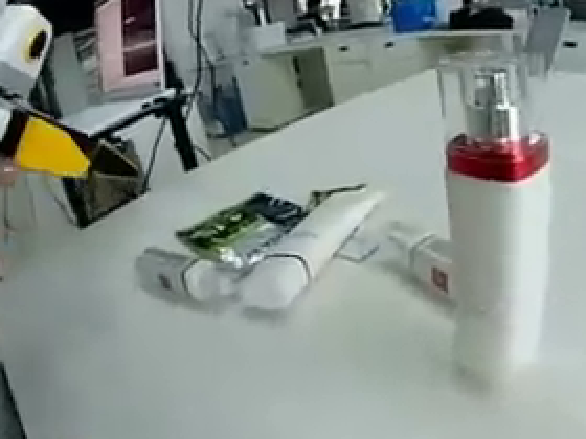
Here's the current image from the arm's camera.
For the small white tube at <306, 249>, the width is 41 millimeters.
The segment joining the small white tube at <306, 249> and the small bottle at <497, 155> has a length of 200 millimeters.
